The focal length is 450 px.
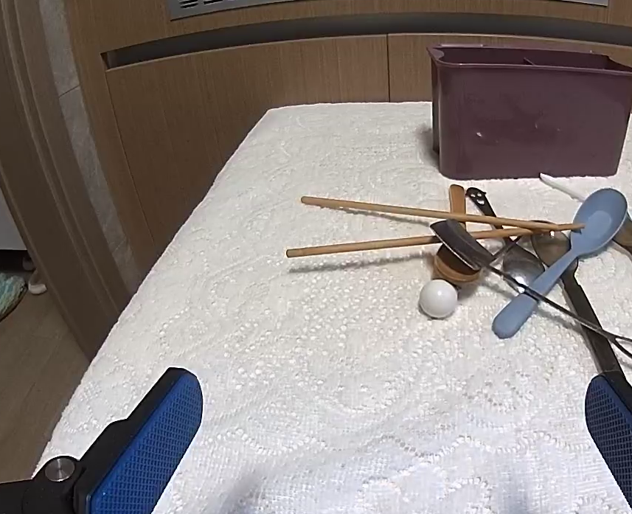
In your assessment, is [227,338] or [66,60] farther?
[66,60]

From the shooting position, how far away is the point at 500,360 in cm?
21.9

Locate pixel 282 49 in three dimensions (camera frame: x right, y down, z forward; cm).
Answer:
(-5.2, -27.3, 55.9)

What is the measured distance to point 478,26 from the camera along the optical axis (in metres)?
0.490

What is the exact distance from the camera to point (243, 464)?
0.635ft

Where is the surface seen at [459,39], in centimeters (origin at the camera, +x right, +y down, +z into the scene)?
(17.3, -27.5, 50.3)

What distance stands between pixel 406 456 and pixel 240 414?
0.277 ft

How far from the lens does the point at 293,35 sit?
550 millimetres

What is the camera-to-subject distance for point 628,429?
7.5 cm

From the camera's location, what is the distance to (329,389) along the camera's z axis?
22.4cm

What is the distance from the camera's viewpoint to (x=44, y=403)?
2.818 ft

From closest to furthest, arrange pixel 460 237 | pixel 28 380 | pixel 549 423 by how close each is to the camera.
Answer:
pixel 549 423 → pixel 460 237 → pixel 28 380

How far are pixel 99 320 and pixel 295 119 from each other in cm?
54.4

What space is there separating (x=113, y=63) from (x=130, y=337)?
1.756 ft

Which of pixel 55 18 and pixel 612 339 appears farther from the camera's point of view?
pixel 55 18

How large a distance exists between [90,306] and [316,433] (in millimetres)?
701

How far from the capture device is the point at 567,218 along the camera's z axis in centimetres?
31.1

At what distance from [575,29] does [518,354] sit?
0.473 metres

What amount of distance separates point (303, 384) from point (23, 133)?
1.998 ft

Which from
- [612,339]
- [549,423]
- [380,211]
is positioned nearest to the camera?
[549,423]

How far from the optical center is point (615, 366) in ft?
0.641

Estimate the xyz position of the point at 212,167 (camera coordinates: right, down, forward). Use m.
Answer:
(-0.165, -0.138, 0.689)

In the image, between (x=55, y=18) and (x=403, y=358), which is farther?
(x=55, y=18)
